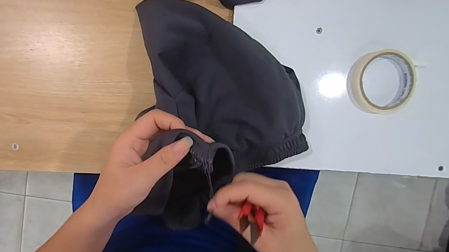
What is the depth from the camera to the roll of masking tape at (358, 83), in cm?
35.5
